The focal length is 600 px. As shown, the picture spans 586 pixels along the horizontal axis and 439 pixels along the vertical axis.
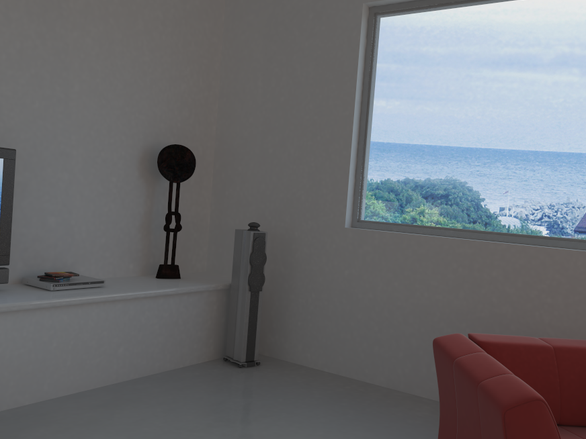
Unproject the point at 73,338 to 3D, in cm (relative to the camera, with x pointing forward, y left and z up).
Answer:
(389, 143, -78)

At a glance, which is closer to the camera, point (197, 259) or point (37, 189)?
point (37, 189)

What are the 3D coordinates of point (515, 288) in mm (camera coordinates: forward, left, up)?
(4027, -1516, -469)

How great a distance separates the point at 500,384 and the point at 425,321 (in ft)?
6.39

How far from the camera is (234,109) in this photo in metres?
5.55

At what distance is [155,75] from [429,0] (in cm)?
230

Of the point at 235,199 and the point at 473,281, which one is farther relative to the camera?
the point at 235,199

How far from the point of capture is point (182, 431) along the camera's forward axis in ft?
11.2

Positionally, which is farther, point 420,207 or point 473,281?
point 420,207

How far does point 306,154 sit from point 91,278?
2.00m

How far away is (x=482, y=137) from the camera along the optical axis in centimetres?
432

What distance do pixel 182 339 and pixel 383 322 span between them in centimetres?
158

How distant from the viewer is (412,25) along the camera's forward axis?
4.66 metres

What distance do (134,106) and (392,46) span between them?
214 centimetres

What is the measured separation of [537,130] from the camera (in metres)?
4.10

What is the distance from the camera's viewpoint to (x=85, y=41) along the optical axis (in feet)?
14.7

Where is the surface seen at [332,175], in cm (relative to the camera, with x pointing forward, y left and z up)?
(491, -33, 36)

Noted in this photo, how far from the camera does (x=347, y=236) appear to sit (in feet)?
15.8

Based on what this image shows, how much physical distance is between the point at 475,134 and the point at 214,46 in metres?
2.60

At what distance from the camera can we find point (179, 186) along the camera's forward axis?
504 centimetres

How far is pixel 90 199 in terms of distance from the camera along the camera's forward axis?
4.62 meters

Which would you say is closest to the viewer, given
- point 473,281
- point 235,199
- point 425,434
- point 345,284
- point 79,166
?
point 425,434

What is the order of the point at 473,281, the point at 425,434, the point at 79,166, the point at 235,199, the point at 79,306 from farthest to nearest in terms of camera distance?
the point at 235,199 → the point at 79,166 → the point at 473,281 → the point at 79,306 → the point at 425,434
